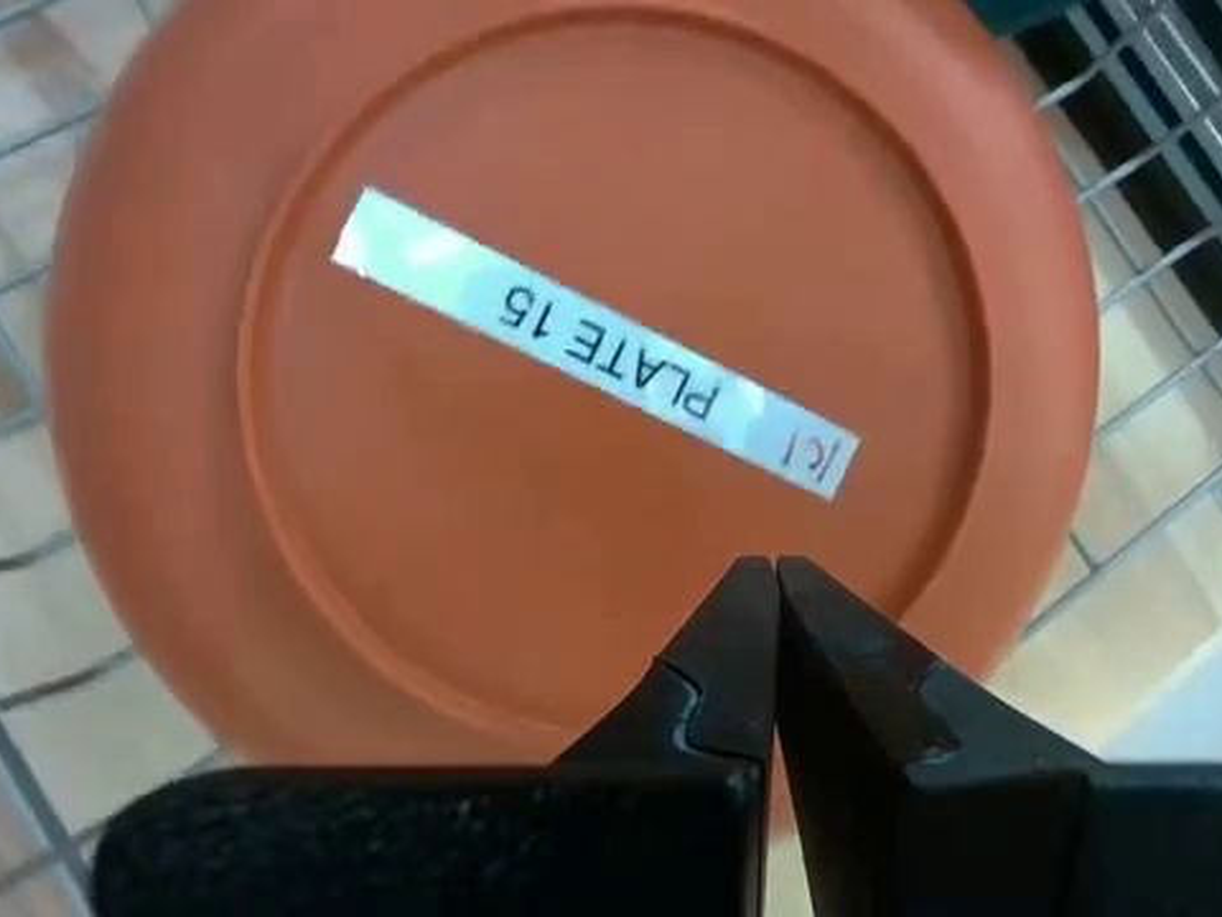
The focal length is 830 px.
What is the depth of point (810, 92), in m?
0.138
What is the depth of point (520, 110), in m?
0.128
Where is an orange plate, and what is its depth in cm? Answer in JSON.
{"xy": [408, 538], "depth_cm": 12.9}
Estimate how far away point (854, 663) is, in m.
0.075
